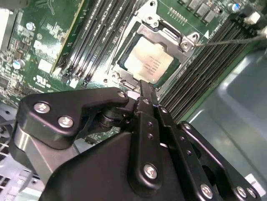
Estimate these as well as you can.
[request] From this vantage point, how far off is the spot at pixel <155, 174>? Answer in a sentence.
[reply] The spot at pixel <155, 174> appears at a camera distance of 63 mm.
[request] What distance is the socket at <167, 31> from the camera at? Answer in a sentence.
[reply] By my estimate, the socket at <167, 31> is 162 mm from the camera.
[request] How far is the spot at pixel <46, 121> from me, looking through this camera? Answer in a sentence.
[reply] From where the picture was taken, the spot at pixel <46, 121> is about 64 mm away.
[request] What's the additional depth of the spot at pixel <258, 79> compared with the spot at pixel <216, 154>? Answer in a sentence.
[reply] Along the optical axis, the spot at pixel <258, 79> is offset behind the spot at pixel <216, 154> by 65 mm.
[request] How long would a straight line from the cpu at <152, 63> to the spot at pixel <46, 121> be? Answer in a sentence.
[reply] The direct distance between the cpu at <152, 63> and the spot at pixel <46, 121> works out to 138 mm.
